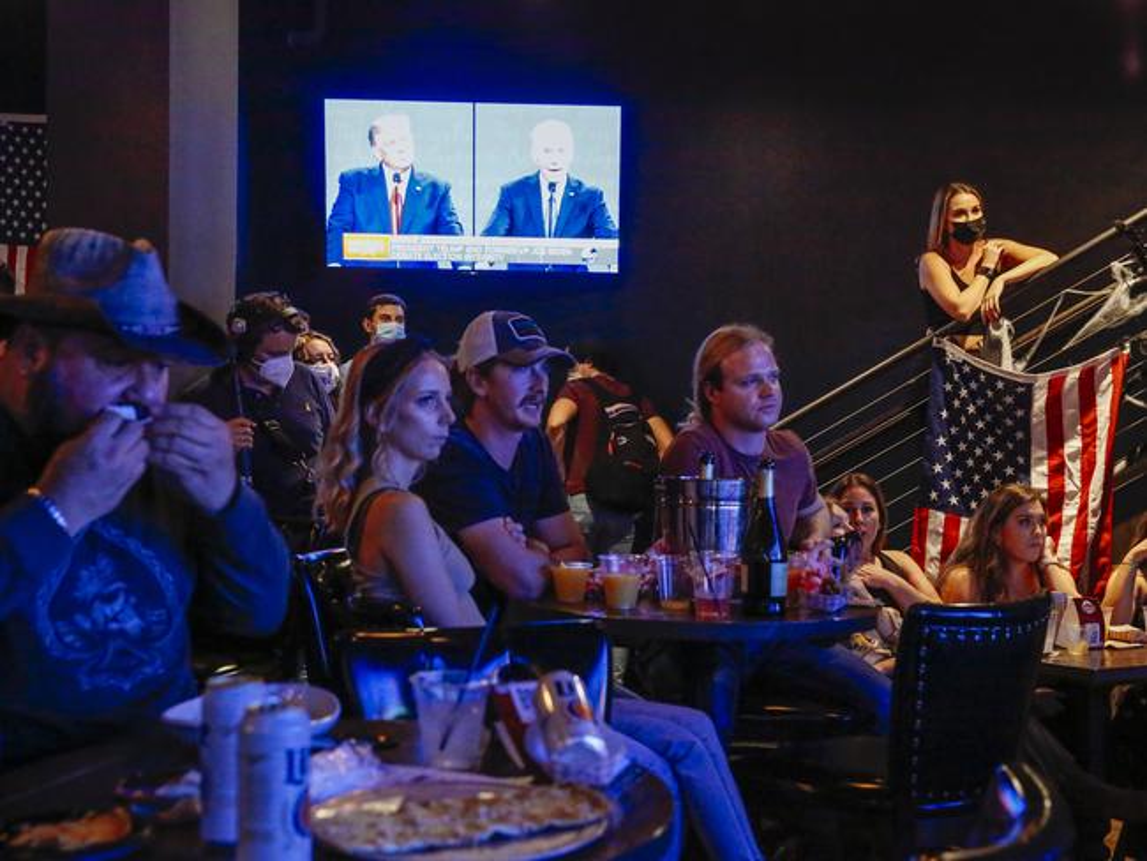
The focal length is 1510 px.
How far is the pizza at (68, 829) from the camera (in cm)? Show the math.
Opposite edges: (4, 844), (133, 820)
Real size ≈ 14.3 cm
Apparent size = √((133 − 4)² + (844 − 820)²) = 131 px
Distance = focal length × real size ÷ apparent size = 1510 × 14.3 ÷ 131 = 164.8 cm
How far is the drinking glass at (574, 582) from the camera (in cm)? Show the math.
Opposite edges: (572, 561), (572, 603)
Real size ≈ 10.3 cm
Apparent size = 603 − 561 = 42 px
Distance = focal length × real size ÷ apparent size = 1510 × 10.3 ÷ 42 = 370.3 cm
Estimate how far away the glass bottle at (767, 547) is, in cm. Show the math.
Opposite edges: (764, 459), (764, 615)
Real size ≈ 38.2 cm
Apparent size = 615 − 459 = 156 px
Distance = focal length × real size ÷ apparent size = 1510 × 38.2 ÷ 156 = 369.8 cm
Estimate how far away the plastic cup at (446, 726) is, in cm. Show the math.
Opposite edges: (450, 670), (450, 769)
Real size ≈ 12.9 cm
Apparent size = 769 − 670 = 99 px
Distance = focal length × real size ÷ apparent size = 1510 × 12.9 ÷ 99 = 196.8 cm
